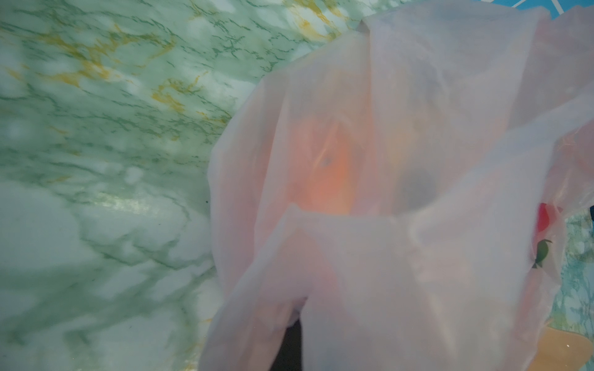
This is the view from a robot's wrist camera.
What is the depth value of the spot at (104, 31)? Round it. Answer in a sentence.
From where the picture was taken, the spot at (104, 31) is about 11cm away.

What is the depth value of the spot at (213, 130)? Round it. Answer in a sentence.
From where the picture was taken, the spot at (213, 130) is about 13cm away.

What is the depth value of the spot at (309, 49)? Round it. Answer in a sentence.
From where the picture was taken, the spot at (309, 49) is about 17cm away.

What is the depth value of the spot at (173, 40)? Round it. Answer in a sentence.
From where the picture was taken, the spot at (173, 40) is about 13cm away.

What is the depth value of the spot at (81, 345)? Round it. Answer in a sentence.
From where the picture was taken, the spot at (81, 345) is about 9cm away.

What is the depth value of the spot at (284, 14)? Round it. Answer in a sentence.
From where the picture was taken, the spot at (284, 14) is about 17cm away.

